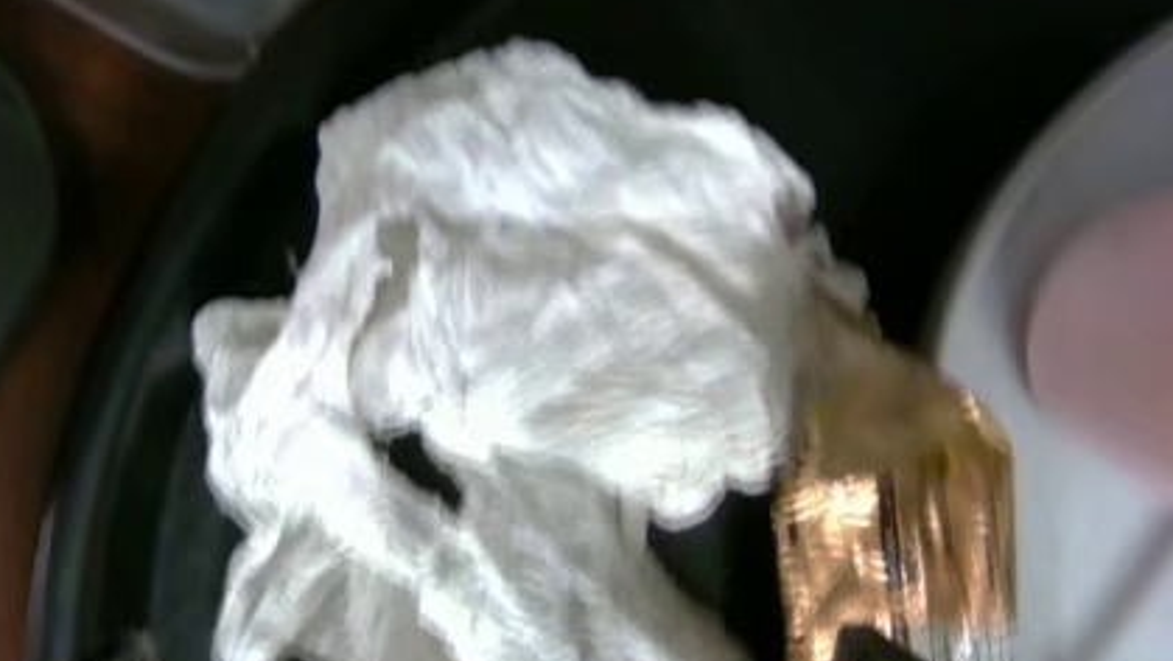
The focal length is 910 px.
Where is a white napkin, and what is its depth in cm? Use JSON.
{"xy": [566, 270], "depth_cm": 14.5}
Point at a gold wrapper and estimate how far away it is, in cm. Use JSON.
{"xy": [897, 491], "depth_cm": 15.1}
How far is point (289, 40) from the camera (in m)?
0.15
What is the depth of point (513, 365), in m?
0.14
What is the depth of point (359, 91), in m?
0.16
